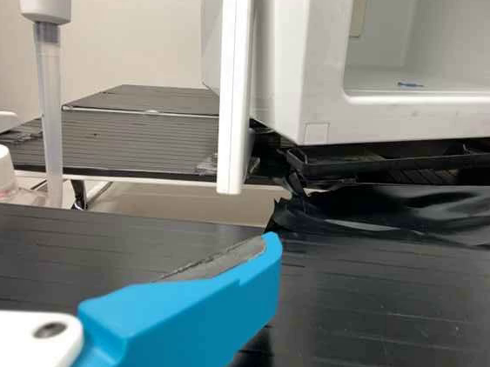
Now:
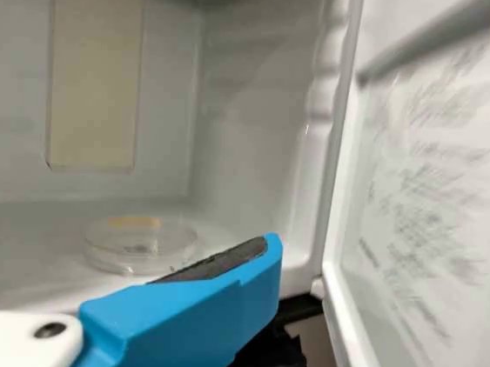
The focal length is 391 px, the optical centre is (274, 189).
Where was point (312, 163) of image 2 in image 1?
out of view
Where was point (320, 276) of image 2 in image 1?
out of view
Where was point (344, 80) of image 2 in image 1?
out of view
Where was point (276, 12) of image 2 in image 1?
out of view
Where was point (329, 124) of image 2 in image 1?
out of view
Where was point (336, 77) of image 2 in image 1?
out of view
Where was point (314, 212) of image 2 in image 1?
out of view
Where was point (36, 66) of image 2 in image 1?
out of view
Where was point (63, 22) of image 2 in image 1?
out of view
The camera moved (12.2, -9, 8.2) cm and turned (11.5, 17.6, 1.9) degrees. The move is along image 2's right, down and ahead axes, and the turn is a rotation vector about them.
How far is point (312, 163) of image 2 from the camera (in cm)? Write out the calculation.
Same point in image 1: out of view, so can't triangulate
Estimated depth: about 38.0 cm
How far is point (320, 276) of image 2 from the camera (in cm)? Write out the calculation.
Same point in image 1: out of view, so can't triangulate
Estimated depth: about 37.9 cm
